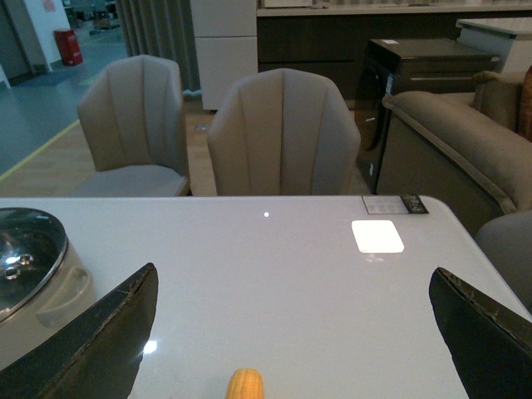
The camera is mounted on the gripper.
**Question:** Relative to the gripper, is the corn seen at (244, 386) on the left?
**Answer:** yes

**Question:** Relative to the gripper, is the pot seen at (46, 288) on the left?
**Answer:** yes

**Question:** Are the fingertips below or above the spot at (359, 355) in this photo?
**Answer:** above

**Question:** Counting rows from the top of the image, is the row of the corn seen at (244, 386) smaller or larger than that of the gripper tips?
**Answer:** larger

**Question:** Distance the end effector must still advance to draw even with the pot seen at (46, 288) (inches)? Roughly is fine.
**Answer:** roughly 8 inches

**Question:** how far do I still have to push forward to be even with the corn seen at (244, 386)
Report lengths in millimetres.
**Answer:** roughly 137 millimetres

